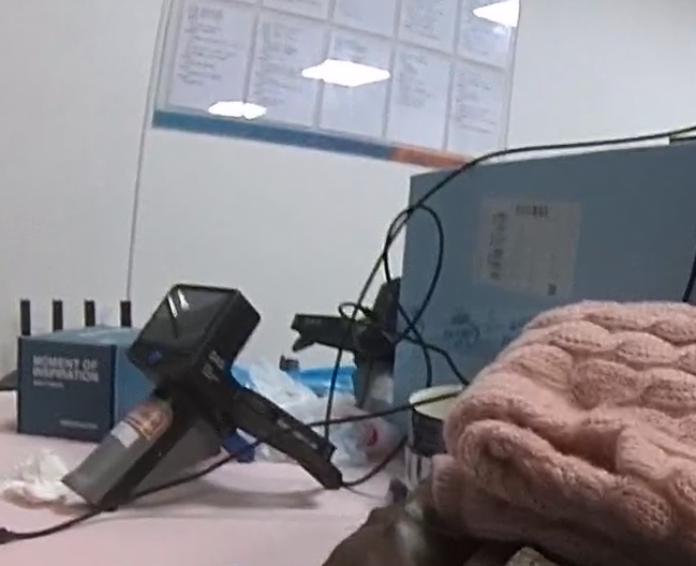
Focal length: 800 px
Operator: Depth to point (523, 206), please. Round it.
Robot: Around 0.63 metres.
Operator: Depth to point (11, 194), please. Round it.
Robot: Around 1.86 metres.
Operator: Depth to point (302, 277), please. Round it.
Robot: Around 2.27 metres.
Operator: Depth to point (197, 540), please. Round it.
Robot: Around 0.47 metres.
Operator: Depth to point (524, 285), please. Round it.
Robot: Around 0.62 metres.
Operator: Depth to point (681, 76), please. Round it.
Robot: Around 3.04 metres.
